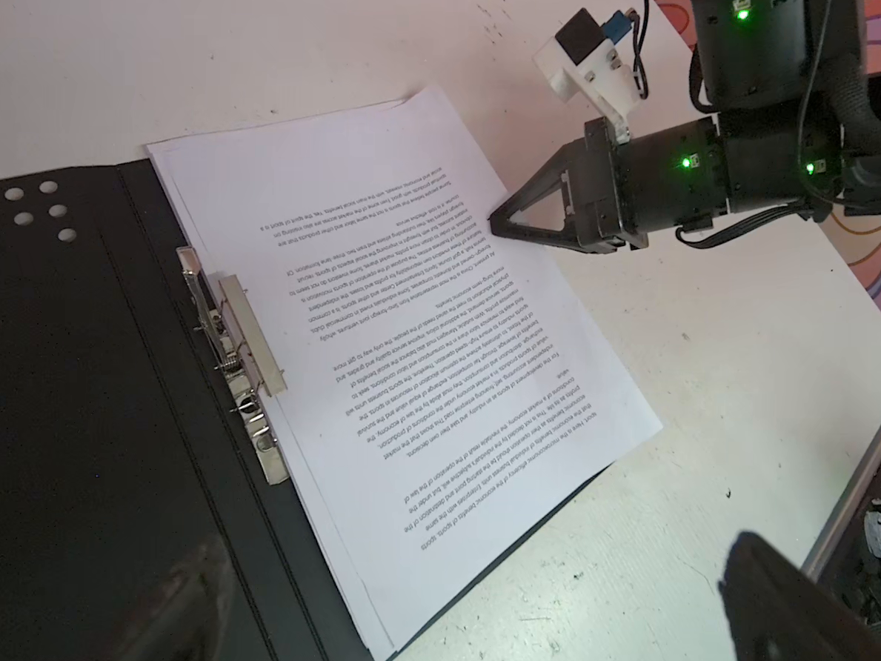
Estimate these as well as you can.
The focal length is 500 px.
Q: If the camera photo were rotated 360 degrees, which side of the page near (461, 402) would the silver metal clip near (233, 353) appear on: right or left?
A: left
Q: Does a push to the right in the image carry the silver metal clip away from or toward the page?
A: toward
